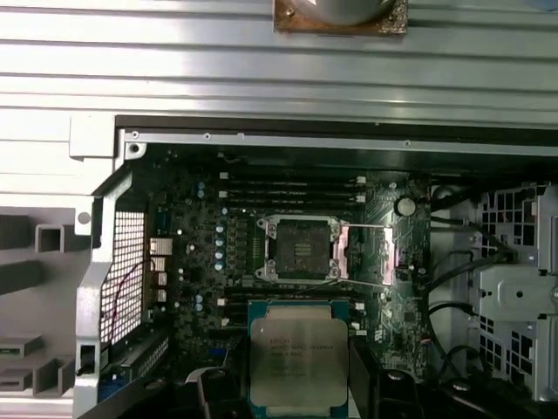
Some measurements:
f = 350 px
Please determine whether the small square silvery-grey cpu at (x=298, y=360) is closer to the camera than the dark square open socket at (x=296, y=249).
yes

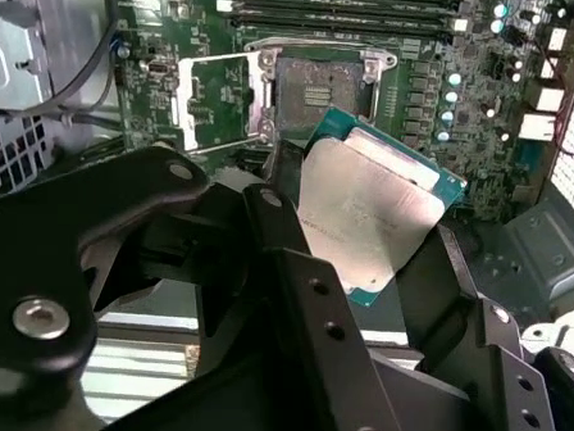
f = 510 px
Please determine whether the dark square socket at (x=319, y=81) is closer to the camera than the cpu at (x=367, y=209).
no

